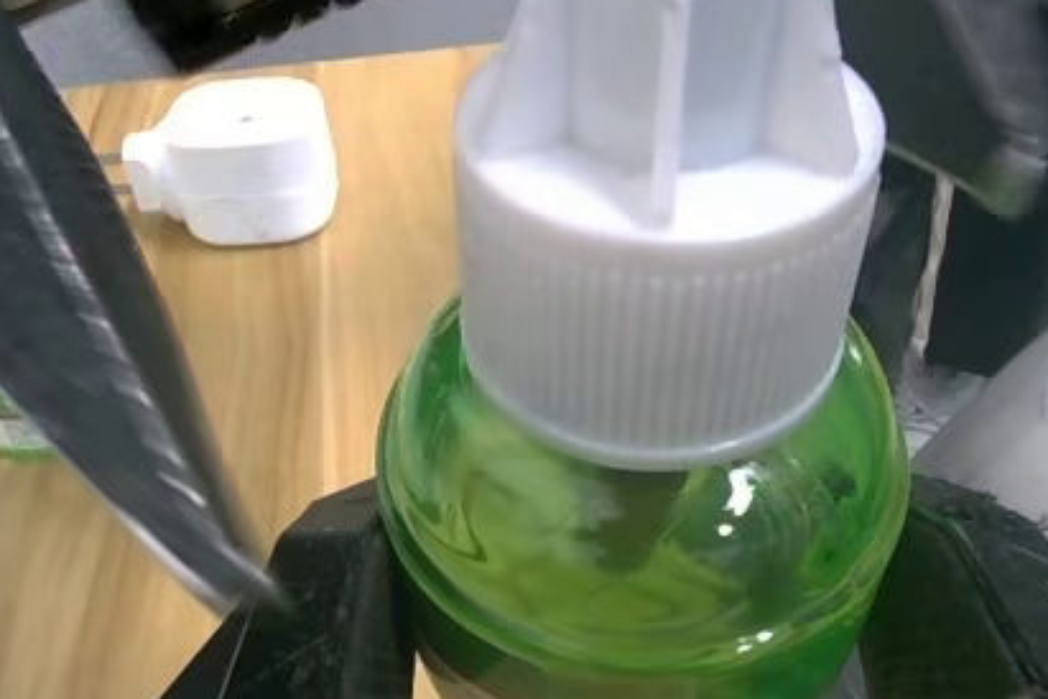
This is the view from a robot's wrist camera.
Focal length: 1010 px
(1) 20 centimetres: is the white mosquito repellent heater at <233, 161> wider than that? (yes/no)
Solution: No
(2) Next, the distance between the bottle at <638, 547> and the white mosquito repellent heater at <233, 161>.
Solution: About 32.9 centimetres.
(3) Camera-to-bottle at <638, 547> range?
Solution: Its depth is about 6.7 centimetres.
